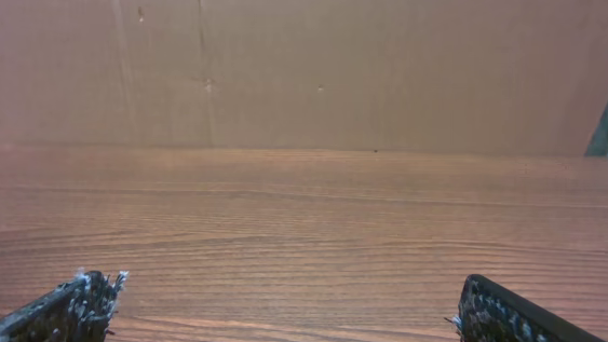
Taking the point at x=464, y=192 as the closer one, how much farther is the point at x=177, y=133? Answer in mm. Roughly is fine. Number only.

122

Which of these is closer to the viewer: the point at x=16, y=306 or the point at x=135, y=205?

point at x=16, y=306

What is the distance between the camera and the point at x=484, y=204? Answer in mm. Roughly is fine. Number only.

472

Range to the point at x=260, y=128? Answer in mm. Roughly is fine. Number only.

616

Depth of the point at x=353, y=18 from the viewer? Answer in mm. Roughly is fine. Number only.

533

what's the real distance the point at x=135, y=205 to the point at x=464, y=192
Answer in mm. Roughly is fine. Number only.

453

